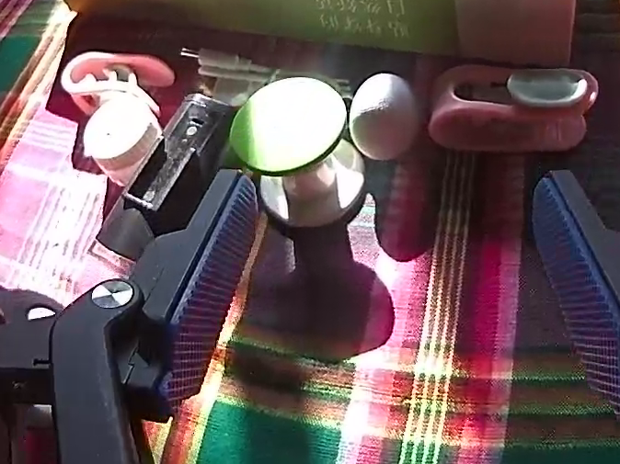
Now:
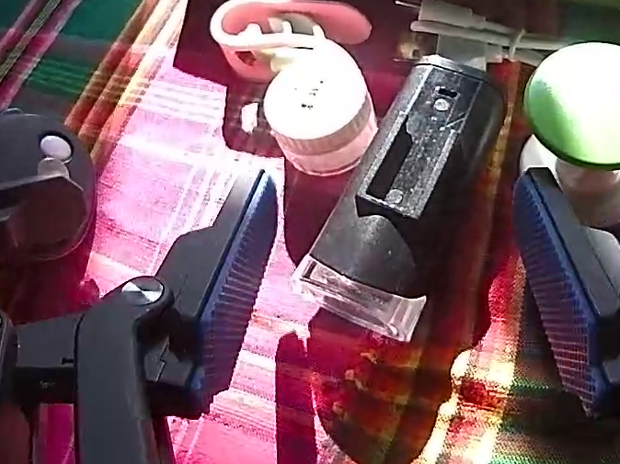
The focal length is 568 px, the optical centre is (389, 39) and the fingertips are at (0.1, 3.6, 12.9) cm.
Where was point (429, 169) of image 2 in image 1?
[172, 177]
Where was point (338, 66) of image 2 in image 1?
[136, 104]
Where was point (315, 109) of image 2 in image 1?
[113, 136]
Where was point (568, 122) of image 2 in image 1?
[251, 141]
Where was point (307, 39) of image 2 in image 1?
[124, 85]
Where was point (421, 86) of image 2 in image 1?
[181, 117]
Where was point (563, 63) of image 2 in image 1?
[264, 96]
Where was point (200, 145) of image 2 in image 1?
[56, 168]
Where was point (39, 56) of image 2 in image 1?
out of view
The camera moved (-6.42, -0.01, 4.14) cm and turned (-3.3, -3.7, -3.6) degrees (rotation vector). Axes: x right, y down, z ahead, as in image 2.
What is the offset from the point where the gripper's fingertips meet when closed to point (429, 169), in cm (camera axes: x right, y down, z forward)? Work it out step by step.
Match in image 1: (172, 177)
Lens distortion: too large to triangulate
Depth by eye ≈ 11.9 cm
Right of the camera = (x - centre x) * depth / focal length = (429 - 389) * 11.9 / 568 = 0.8 cm
Down from the camera = (y - centre y) * depth / focal length = (169 - 39) * 11.9 / 568 = 2.7 cm
Offset = (right, down, depth) - fingertips = (0.8, 2.7, 11.9) - (0.1, 3.6, 12.9) = (0.7, -0.9, -1.0) cm
Between the fingers? maybe
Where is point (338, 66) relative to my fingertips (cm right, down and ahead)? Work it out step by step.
Match in image 1: (136, 104)
Lens distortion: too large to triangulate
Depth by eye ≈ 14.8 cm
Right of the camera = (x - centre x) * depth / focal length = (338 - 389) * 14.8 / 568 = -1.3 cm
Down from the camera = (y - centre y) * depth / focal length = (66 - 39) * 14.8 / 568 = 0.7 cm
Offset = (right, down, depth) - fingertips = (-1.3, 0.7, 14.8) - (0.1, 3.6, 12.9) = (-1.4, -2.9, 1.9) cm
Between the fingers? no
